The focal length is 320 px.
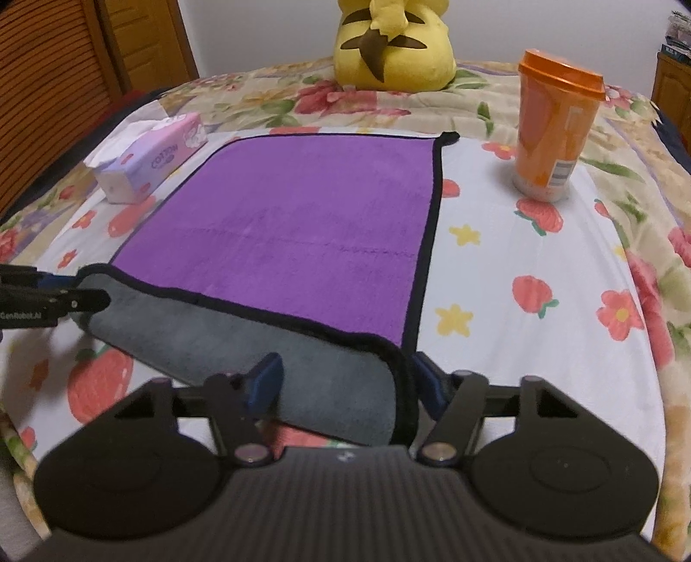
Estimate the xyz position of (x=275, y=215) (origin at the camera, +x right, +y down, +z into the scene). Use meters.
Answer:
(-0.063, -0.059, 0.270)

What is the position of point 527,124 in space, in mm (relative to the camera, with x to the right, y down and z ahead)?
(157, -139, 222)

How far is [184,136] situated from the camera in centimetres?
37.4

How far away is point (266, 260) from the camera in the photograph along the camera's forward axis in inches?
9.31

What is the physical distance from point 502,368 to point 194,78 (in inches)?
82.25

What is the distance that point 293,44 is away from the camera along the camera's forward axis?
1308mm

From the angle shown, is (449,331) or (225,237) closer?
(449,331)

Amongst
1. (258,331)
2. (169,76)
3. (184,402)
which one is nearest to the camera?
(184,402)

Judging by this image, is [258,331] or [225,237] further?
[225,237]

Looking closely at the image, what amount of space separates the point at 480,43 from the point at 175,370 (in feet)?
5.381

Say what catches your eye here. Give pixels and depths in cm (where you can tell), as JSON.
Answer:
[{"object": "wooden door", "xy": [86, 64]}, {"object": "orange lidded cup", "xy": [553, 129], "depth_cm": 20.1}]

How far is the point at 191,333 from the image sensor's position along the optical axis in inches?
7.27

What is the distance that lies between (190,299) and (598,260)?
324mm

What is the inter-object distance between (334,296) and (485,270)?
108 mm

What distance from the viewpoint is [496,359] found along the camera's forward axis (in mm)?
170

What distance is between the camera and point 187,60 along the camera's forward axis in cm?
135.7

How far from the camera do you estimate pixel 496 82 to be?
53.8cm

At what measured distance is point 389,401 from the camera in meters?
0.140
